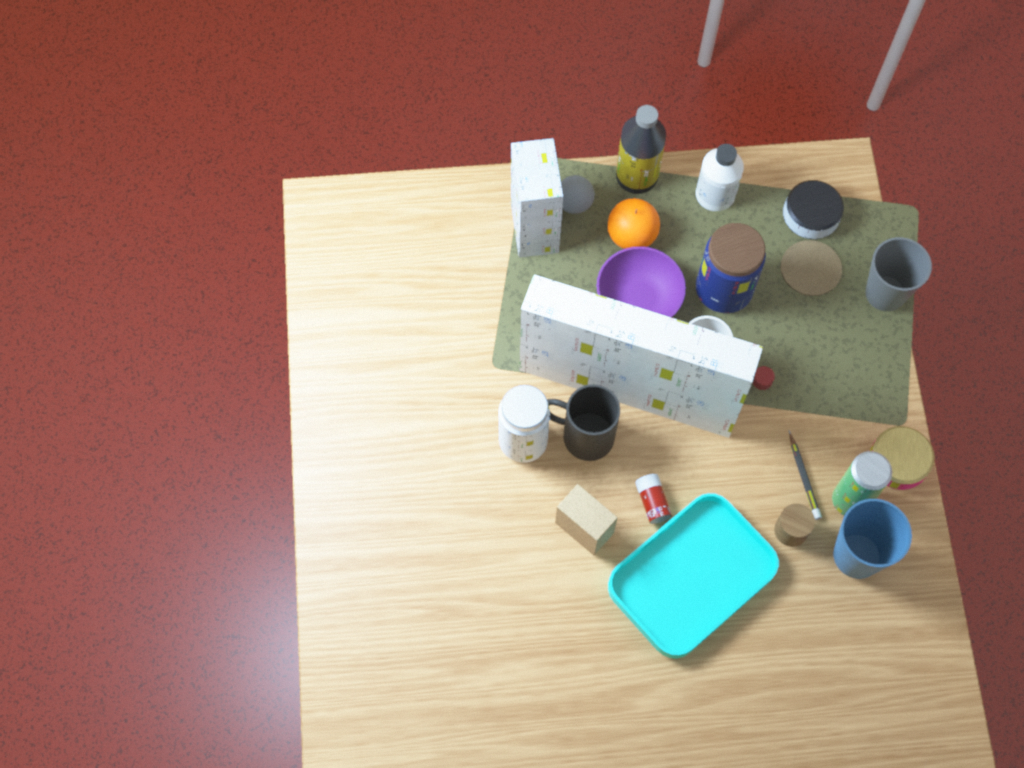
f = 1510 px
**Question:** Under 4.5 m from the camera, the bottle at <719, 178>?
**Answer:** Yes

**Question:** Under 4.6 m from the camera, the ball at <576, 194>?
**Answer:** Yes

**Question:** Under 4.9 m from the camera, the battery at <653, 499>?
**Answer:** Yes

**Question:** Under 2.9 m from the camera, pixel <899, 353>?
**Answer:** Yes

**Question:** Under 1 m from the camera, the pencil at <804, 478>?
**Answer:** No

